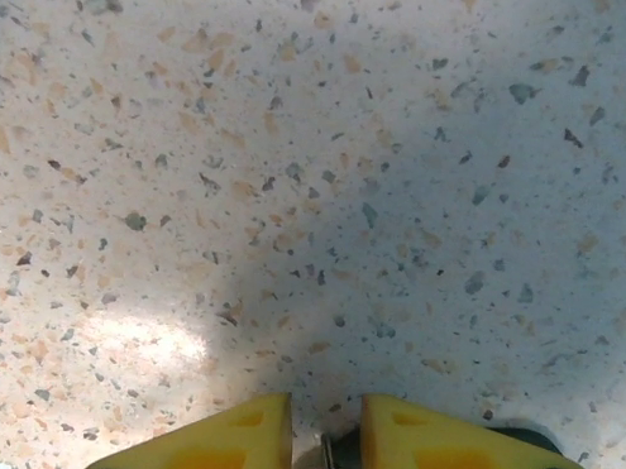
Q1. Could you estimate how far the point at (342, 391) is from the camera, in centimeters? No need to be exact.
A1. About 10 cm from the camera.

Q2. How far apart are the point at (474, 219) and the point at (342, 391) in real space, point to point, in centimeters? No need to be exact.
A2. Best guess: 4 cm.

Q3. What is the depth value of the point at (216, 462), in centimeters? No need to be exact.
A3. Close to 7 cm.

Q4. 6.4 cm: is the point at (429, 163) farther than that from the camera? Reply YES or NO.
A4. YES.

